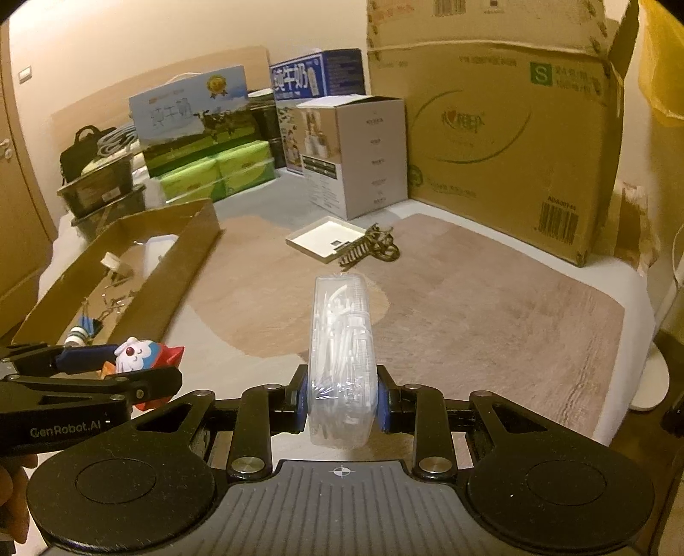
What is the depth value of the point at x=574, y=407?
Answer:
20.0 cm
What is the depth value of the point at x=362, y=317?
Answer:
14.2 cm
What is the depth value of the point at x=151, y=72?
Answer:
115.7 cm
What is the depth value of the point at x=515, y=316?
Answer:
29.2 cm
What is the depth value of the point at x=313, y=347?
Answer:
13.1 cm
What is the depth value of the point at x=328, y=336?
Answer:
13.5 cm
